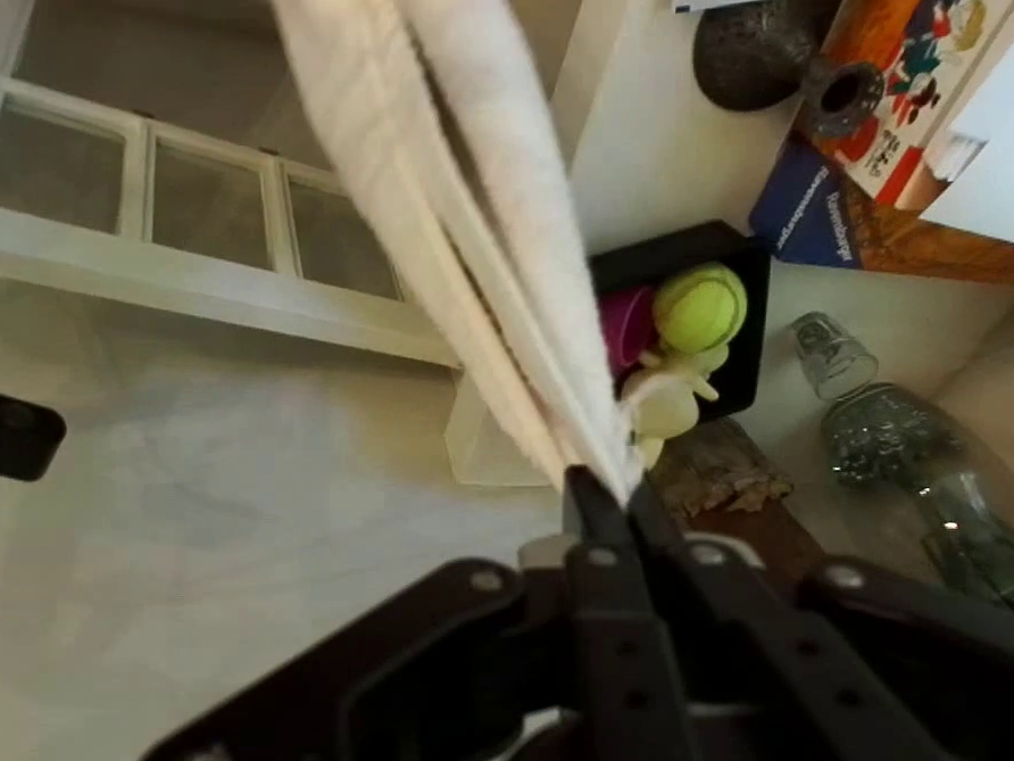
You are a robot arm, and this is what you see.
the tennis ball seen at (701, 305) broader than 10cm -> nope
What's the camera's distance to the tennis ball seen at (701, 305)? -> 54.3cm, roughly.
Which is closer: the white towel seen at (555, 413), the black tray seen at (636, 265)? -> That's the white towel.
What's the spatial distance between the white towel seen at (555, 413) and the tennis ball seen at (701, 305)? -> Roughly 40.6cm.
